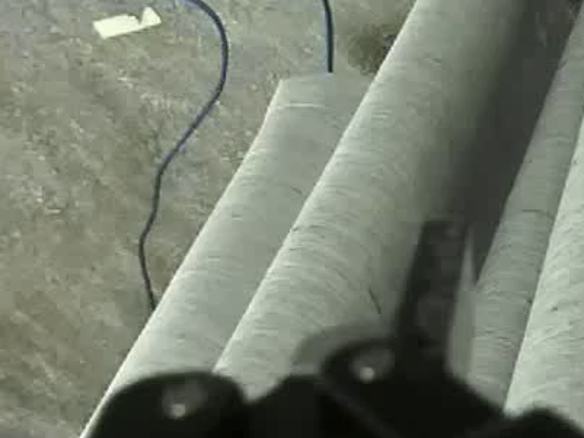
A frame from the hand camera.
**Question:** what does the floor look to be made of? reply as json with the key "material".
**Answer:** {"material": "concrete"}

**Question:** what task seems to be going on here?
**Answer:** maybe handling or inspecting long grey tubes

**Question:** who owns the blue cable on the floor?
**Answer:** i can't tell who owns it from the photo.

**Question:** depth of the small pale scrap at pixel (124, 24)
[meters] Answer in a sentence.
**Answer:** In camera coordinates, the small pale scrap at pixel (124, 24) has a depth of 1.76 m.

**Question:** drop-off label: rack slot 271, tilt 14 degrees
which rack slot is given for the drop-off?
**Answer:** rack slot 271

**Question:** Measure the straight-line distance from point (28, 357) to the small pale scrap at pixel (124, 24). [meters] Answer in a sentence.
**Answer:** The distance of point (28, 357) from the small pale scrap at pixel (124, 24) is about 0.86 m.

**Question:** Seen from the camera, which is farther off, point (305, 437) or point (21, 63)? Answer in a sentence.
**Answer:** In this photo, of point (305, 437) and point (21, 63), the more distant one is point (21, 63).

**Question:** Of point (13, 122) and point (367, 416), which one is farther from the camera? Answer in a sentence.
**Answer:** Of point (367, 416) and point (13, 122), the one farther from the camera is point (13, 122).

